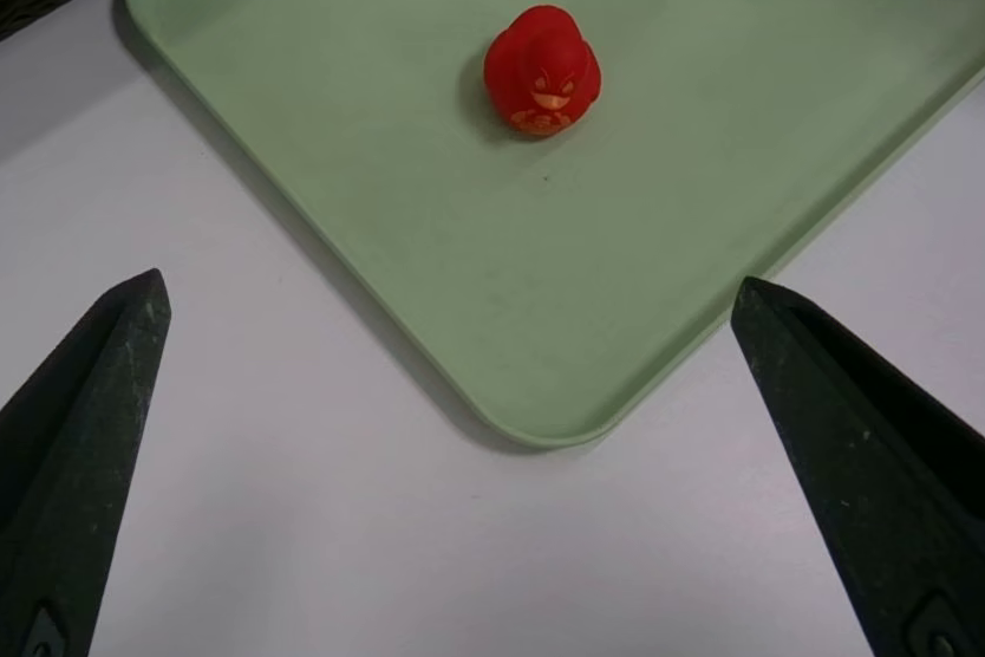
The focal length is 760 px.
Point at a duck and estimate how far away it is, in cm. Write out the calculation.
Pixel: (540, 72)
Endpoints: (510, 25), (571, 126)
Size in the image = √((571 - 510)² + (126 - 25)²) = 118 px
Actual size ≈ 4.6 cm
Depth = focal length · actual size / size in the image = 760 · 4.6 / 118 = 29.6 cm
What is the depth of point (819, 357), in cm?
10.1
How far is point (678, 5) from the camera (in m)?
0.34
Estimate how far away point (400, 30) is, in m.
0.32
